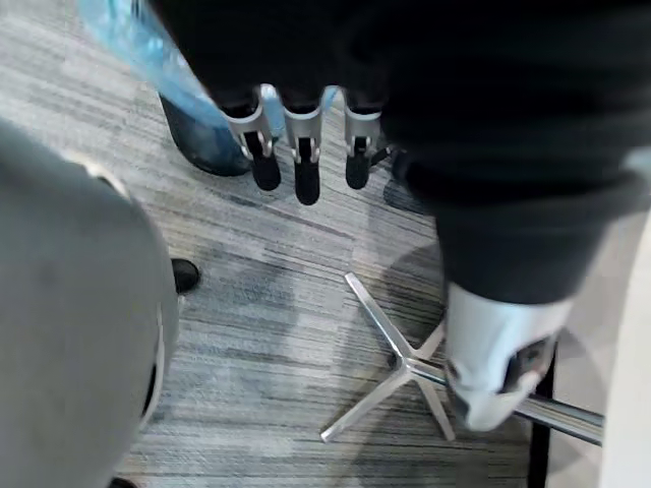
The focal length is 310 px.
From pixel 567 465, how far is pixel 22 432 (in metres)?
0.985

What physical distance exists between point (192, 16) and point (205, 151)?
46.5cm

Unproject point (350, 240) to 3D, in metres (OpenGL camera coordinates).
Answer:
(0.035, 0.026, -0.638)

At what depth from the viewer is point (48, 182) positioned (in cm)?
10.6

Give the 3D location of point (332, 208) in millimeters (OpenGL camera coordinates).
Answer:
(-3, 91, -630)

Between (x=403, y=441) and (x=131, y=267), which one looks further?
(x=403, y=441)

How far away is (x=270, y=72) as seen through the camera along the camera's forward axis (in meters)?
0.069

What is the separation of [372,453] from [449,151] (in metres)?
0.693

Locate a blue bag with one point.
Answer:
(142, 45)

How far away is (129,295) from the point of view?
13.5 cm

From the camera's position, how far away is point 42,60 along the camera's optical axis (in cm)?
45.6

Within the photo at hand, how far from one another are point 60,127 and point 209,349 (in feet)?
1.326

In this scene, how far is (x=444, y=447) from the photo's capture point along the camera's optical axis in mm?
673

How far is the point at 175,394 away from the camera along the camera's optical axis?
486 mm

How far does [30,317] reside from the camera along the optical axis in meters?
0.092

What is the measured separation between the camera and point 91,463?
0.117m

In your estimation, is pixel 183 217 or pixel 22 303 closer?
pixel 22 303

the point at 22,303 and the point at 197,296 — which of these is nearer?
the point at 22,303
